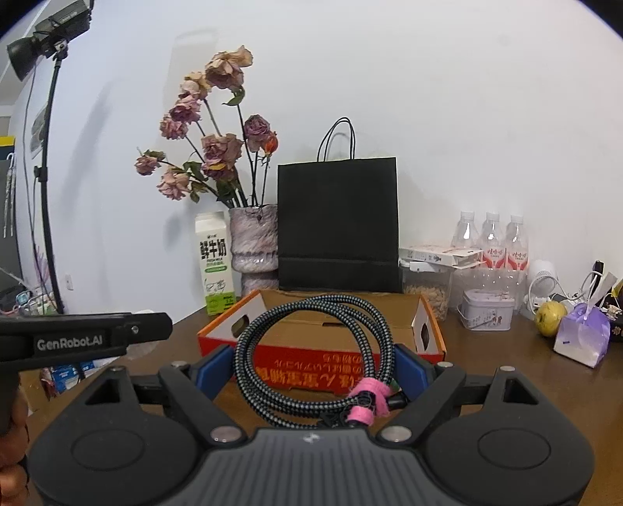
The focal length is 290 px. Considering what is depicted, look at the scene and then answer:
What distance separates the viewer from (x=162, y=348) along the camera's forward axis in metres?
0.493

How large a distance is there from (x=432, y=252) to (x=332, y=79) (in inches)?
19.12

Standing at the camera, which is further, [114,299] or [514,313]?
[114,299]

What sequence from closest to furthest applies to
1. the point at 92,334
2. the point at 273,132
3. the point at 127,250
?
the point at 92,334 < the point at 273,132 < the point at 127,250

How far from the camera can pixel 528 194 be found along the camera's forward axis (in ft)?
1.706

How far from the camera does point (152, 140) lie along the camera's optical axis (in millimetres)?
795

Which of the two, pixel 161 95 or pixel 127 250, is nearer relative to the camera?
pixel 161 95

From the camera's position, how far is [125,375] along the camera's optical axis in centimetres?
7.5

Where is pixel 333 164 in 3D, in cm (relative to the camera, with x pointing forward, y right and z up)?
(54.8, 4.2, 23.4)

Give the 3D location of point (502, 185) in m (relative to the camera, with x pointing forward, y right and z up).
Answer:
(0.540, 0.438, 0.220)

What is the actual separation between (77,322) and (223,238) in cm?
56.2

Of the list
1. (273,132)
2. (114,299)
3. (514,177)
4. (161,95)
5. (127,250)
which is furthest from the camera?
(114,299)

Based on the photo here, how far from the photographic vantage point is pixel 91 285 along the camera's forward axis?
1.103 metres

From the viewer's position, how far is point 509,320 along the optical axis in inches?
19.20

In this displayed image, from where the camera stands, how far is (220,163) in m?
0.517

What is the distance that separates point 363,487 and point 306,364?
31.9 centimetres

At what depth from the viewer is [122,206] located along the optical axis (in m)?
0.908

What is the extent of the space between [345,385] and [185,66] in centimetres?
101.6

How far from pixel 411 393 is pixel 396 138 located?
24.79 inches

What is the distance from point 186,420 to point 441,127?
2.310ft

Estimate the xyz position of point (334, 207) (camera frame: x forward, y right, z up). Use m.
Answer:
(0.568, 0.043, 0.146)

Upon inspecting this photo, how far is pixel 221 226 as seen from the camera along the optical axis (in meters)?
0.628
